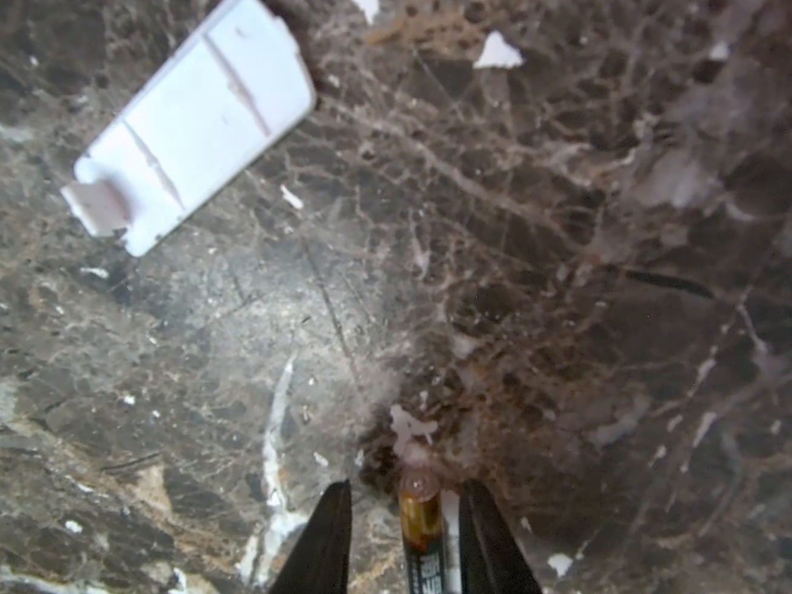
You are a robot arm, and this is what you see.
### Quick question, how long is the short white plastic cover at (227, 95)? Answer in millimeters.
60 mm or so.

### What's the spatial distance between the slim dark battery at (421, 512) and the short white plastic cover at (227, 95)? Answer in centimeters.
Roughly 9.9 cm in a straight line.

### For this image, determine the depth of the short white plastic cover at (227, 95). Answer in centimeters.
Approximately 8.6 cm.

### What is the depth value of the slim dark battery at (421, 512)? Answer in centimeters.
9.8 cm, roughly.

